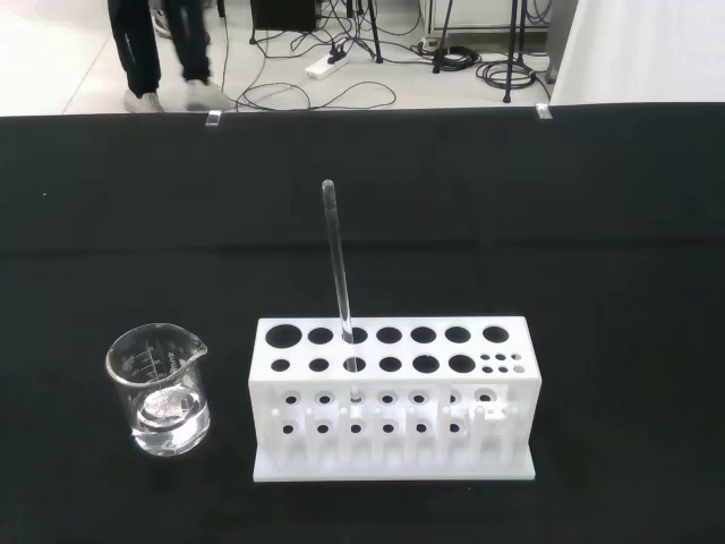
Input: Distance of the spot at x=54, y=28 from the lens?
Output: About 324.9 cm
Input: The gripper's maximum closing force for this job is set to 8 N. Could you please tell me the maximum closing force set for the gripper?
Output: 8 N
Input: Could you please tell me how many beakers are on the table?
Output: There is one beaker on the table.
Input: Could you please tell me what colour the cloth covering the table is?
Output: Black
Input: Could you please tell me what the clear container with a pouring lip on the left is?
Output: A glass beaker
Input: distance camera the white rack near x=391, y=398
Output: About 55.9 cm
